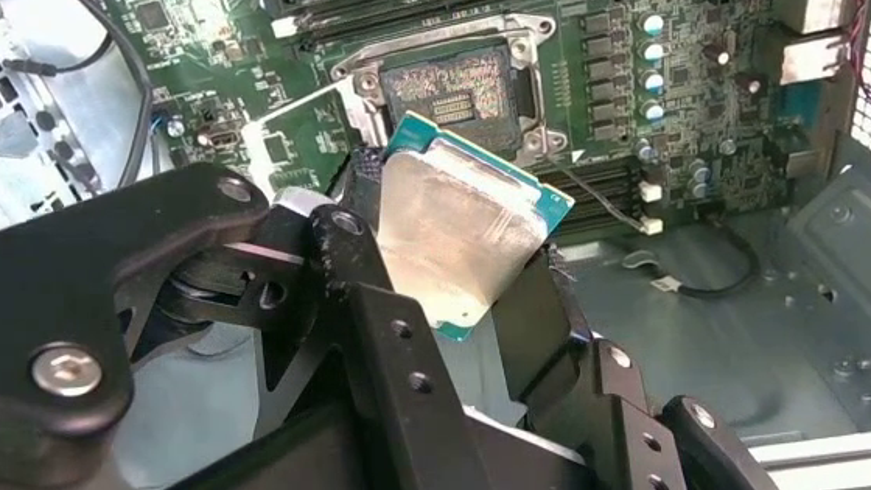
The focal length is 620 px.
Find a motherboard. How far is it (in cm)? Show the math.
Position in the image: (641, 47)
Edges: (150, 69), (836, 69)
Span in the image = 836 - 150 = 686 px
Actual span: about 29.8 cm
Depth = focal length * actual span / span in the image = 620 * 29.8 / 686 = 26.9 cm
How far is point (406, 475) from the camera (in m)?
0.065
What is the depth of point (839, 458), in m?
0.208
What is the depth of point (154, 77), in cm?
28.9
